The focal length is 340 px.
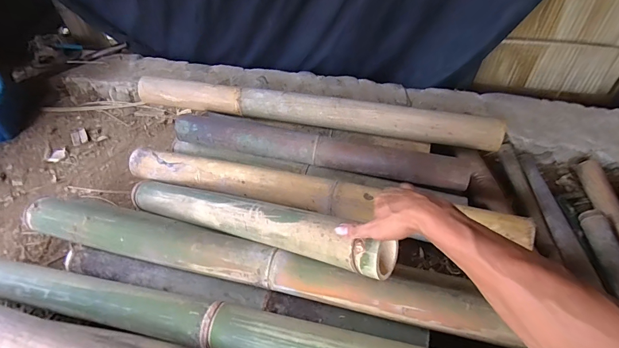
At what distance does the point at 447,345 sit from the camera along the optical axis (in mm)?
512

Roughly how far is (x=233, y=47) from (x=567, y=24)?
1192 millimetres

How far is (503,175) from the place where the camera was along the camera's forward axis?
0.833 m

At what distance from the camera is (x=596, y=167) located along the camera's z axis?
771mm

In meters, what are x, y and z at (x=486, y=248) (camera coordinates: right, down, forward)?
(0.172, 0.073, 0.328)

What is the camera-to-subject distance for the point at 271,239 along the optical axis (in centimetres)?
55.3

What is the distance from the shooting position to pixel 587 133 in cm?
88.6

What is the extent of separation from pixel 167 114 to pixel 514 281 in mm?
1035

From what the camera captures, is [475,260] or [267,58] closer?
[475,260]

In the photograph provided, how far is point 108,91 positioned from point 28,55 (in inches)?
15.68

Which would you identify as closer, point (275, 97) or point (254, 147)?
point (254, 147)

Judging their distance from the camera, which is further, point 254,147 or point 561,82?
point 561,82

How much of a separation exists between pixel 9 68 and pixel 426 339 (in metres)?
1.591

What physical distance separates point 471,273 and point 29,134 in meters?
1.260

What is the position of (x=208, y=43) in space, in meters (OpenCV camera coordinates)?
(-0.380, -0.490, 1.260)

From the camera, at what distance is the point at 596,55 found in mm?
1202

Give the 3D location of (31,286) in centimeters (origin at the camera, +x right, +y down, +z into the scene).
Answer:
(-50.8, 20.6, 61.5)

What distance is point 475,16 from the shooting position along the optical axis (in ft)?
3.137

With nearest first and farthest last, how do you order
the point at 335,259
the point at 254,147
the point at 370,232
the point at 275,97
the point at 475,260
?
the point at 475,260 < the point at 370,232 < the point at 335,259 < the point at 254,147 < the point at 275,97

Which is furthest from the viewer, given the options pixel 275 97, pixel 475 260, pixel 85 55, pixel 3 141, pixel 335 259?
pixel 85 55

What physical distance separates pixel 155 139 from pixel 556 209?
103.6cm

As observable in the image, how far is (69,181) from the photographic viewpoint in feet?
2.986

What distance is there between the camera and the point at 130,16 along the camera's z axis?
1.188 meters
